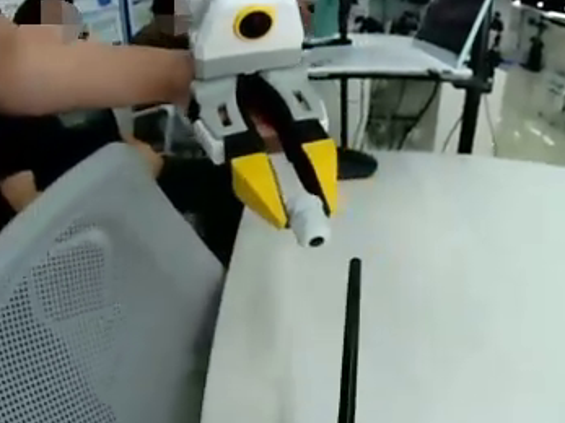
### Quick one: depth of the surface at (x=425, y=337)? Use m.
0.244 metres

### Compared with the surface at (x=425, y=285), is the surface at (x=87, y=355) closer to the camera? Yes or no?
yes

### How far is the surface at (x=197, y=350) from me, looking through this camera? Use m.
0.268 metres

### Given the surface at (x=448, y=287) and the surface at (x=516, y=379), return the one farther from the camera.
the surface at (x=448, y=287)

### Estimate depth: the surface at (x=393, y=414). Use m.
0.194 metres

